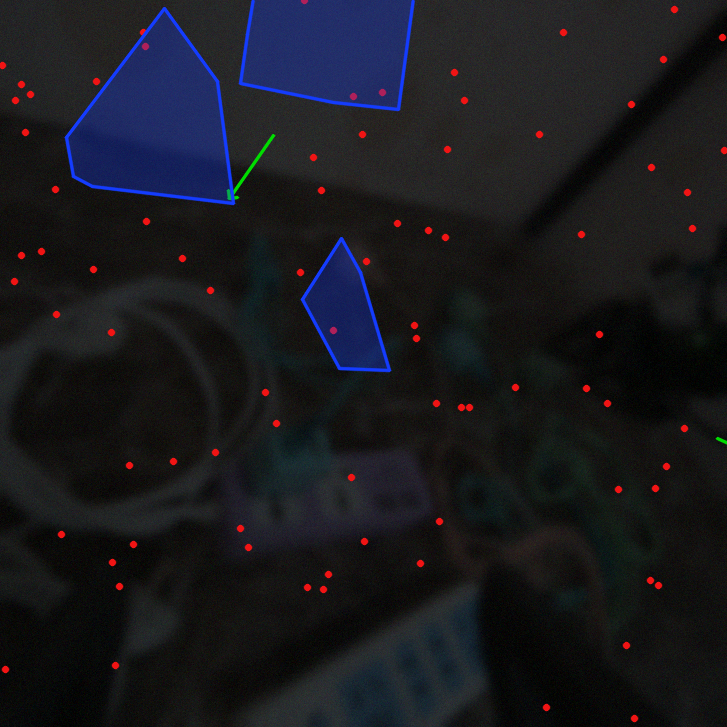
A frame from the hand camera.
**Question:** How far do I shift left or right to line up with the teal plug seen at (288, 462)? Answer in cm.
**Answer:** left 0.4 cm

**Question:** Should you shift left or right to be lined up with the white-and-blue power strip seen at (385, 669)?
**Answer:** right

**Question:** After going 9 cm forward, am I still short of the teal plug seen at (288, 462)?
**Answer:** yes

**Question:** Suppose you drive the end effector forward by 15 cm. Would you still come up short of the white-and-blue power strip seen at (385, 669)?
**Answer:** no

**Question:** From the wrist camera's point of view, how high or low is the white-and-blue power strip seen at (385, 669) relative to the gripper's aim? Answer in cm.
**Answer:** down 18.4 cm

